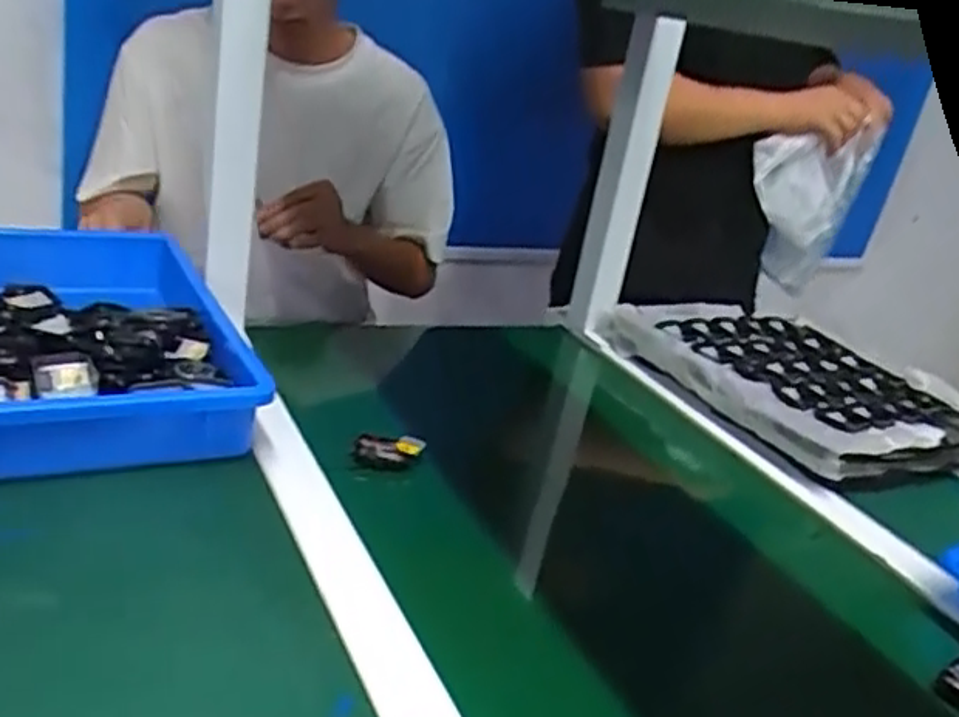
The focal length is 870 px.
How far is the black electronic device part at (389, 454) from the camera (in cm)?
68.9
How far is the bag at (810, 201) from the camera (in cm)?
117.2
